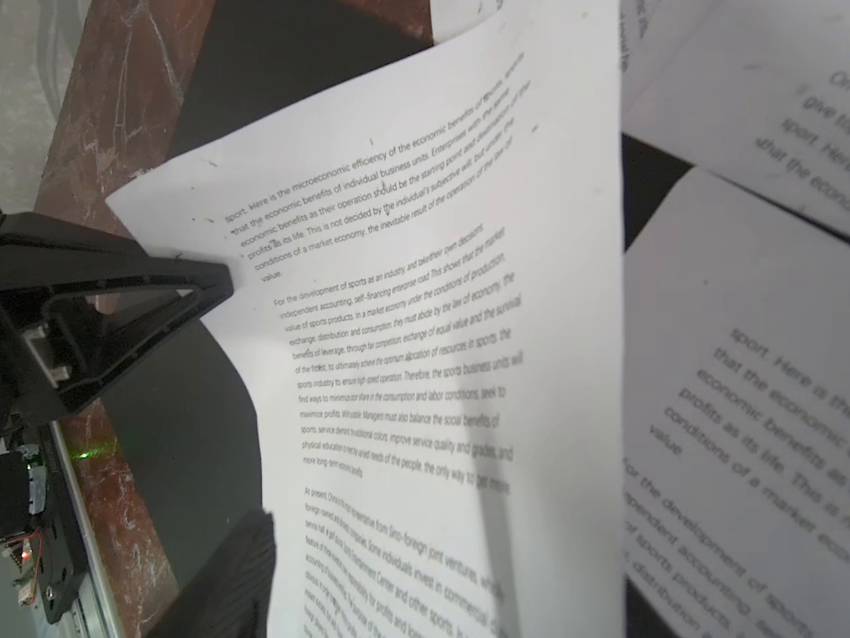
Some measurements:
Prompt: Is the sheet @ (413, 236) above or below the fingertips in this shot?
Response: above

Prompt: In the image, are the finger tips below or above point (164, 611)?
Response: above

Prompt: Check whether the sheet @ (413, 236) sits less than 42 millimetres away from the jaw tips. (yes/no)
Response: no

